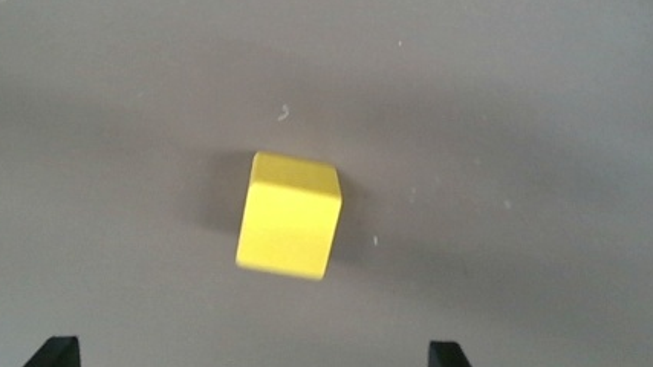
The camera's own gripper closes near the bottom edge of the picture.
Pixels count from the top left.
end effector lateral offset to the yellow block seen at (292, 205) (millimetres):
right by 9
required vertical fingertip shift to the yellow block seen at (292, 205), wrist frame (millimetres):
up by 9
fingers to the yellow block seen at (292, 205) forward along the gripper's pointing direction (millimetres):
148
